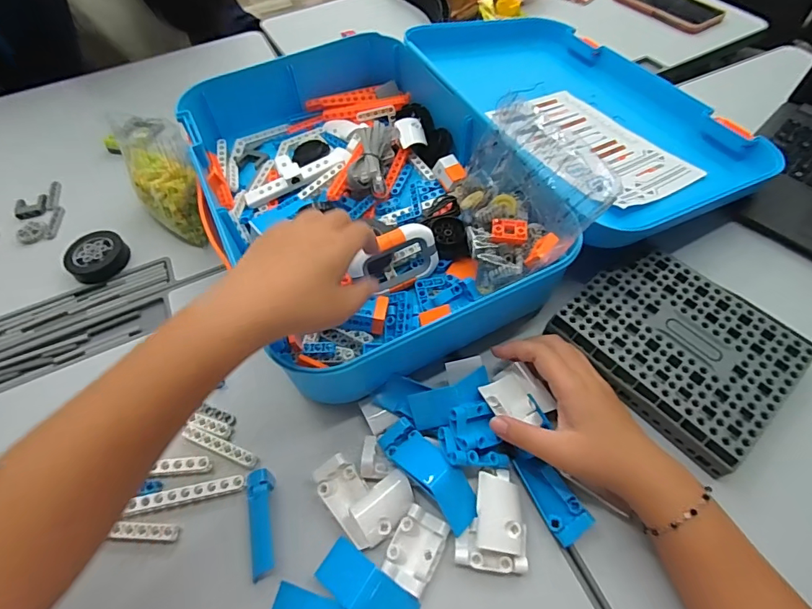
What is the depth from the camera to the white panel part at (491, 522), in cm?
33.8
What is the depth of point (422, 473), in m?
0.337
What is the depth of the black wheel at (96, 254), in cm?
50.7
